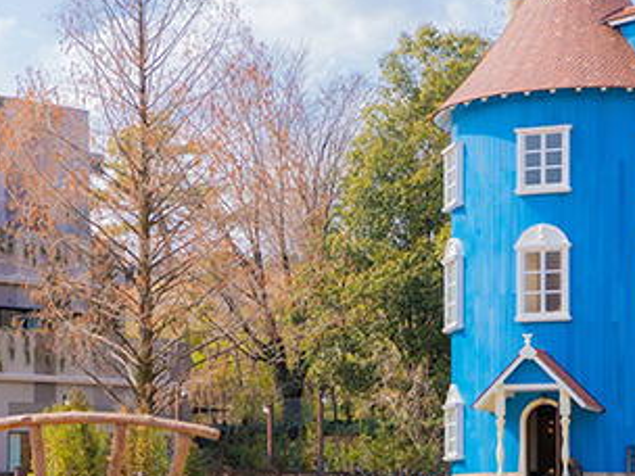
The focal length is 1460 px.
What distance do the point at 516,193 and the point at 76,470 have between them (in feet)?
33.7

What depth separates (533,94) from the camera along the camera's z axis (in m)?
29.3

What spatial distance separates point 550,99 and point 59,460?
12.0 meters

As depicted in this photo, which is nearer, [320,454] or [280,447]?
[320,454]

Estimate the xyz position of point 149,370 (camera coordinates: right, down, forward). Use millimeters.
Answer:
(-3217, 2542, 28051)

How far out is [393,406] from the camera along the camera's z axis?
36.8 m

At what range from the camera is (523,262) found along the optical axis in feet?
95.6

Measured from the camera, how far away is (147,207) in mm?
27668

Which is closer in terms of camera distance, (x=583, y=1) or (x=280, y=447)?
(x=583, y=1)

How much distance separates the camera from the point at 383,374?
37422 millimetres

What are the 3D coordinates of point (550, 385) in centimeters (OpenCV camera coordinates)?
(449, 284, 2792)

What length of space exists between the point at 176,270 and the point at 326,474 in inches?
374

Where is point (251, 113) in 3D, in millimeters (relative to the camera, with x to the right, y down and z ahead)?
(-1826, -3458, 40831)

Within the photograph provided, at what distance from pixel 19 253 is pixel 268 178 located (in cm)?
713

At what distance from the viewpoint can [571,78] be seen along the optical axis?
29.0 meters

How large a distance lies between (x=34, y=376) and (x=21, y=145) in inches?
592

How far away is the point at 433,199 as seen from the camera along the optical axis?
1503 inches

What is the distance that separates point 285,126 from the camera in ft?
140

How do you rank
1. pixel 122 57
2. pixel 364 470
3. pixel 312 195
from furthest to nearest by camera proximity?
pixel 312 195 > pixel 364 470 > pixel 122 57

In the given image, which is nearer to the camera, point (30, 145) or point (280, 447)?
point (30, 145)

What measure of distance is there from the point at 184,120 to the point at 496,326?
7.47m

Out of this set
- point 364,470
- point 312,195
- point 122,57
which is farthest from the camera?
point 312,195

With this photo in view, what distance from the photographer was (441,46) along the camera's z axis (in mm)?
39771
